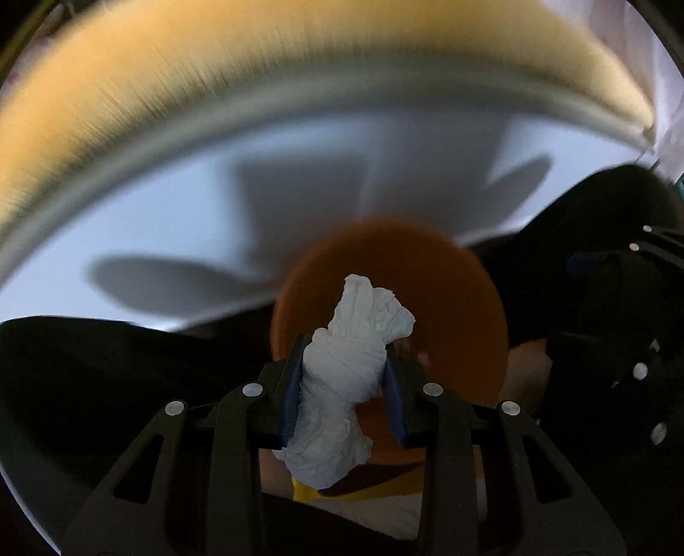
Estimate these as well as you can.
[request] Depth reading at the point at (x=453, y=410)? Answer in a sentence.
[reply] The depth at the point at (x=453, y=410) is 6.8 cm.
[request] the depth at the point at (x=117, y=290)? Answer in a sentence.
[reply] The estimated depth of the point at (x=117, y=290) from the camera is 21.2 cm.
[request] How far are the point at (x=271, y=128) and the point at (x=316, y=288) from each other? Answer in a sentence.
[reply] Between the point at (x=271, y=128) and the point at (x=316, y=288), the distance is 18.3 cm.
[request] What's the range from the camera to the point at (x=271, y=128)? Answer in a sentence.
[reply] In camera coordinates, the point at (x=271, y=128) has a depth of 12.5 cm.
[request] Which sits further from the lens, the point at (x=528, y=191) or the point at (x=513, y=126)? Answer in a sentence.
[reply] Between the point at (x=513, y=126) and the point at (x=528, y=191), the more distant from the lens is the point at (x=528, y=191).
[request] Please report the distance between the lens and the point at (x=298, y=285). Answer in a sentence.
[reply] The point at (x=298, y=285) sits 25.5 cm from the camera.
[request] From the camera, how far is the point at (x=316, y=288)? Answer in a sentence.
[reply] The camera's distance to the point at (x=316, y=288) comes out to 28.3 cm.
